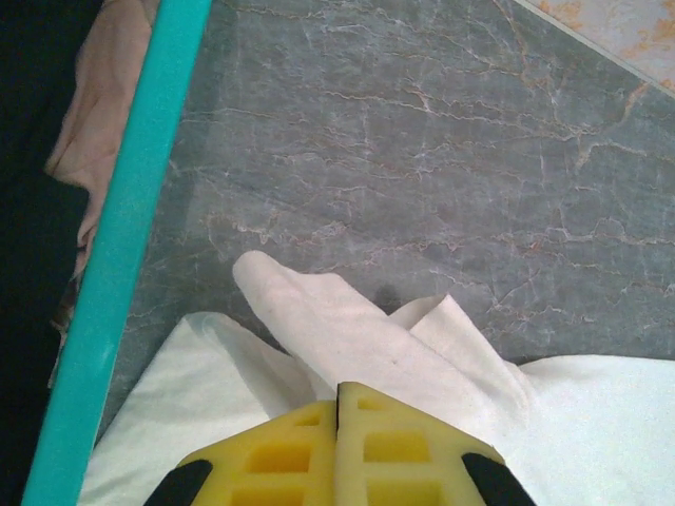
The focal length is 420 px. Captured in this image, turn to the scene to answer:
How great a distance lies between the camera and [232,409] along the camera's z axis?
0.736 feet

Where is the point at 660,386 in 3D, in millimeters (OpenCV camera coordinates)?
(269, 108, 336)

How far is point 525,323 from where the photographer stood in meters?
0.295

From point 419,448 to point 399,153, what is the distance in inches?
8.68

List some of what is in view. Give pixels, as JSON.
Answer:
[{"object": "cream t-shirt", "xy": [348, 336]}]

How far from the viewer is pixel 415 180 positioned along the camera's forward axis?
0.268 metres

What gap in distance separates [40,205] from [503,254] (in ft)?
0.877

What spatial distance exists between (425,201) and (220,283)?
0.454ft

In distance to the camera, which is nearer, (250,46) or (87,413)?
(87,413)

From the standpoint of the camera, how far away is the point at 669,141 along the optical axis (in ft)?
1.122

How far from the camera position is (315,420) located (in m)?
0.077

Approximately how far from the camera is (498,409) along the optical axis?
25.3 cm

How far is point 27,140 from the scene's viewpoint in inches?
5.92

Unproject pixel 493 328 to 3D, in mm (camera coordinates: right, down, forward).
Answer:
(111, 51, 286)

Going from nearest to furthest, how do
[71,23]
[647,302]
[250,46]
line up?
[71,23] → [250,46] → [647,302]

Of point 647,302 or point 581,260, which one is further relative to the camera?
point 647,302

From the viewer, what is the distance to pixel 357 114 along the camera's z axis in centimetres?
25.6

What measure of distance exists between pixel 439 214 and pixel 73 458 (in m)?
0.229
